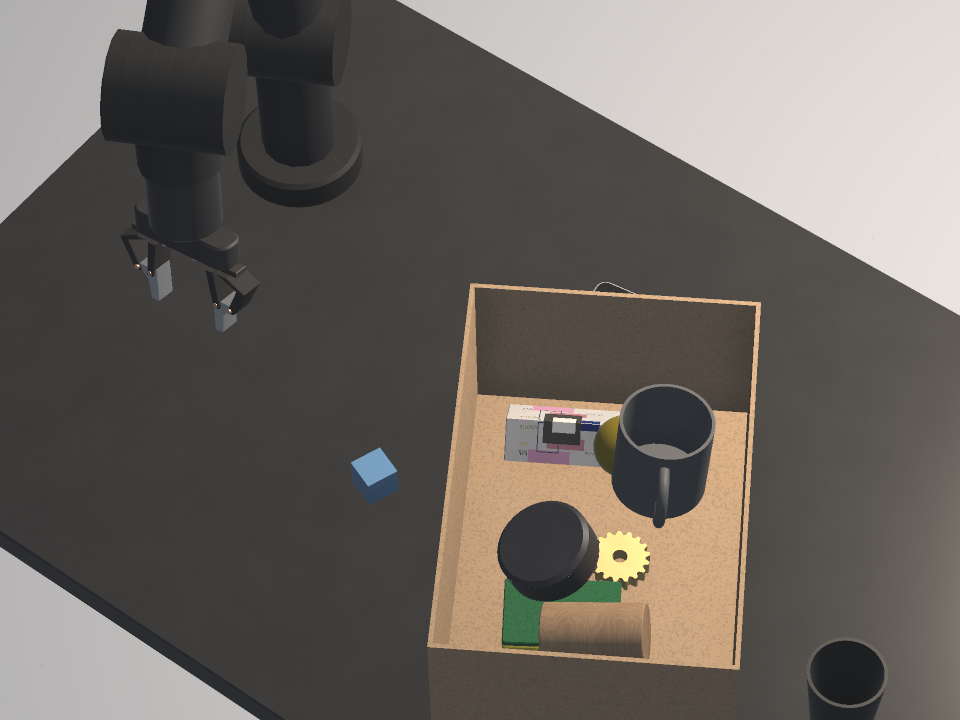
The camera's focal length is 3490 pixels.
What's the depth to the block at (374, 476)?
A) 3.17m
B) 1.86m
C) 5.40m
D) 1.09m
A
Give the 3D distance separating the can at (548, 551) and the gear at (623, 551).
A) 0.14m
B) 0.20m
A
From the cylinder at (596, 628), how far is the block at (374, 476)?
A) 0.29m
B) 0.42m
A
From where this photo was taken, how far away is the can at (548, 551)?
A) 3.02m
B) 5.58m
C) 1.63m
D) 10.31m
A
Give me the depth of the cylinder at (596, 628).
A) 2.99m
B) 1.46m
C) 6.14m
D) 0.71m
A
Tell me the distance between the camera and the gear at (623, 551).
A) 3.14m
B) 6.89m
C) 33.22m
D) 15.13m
A
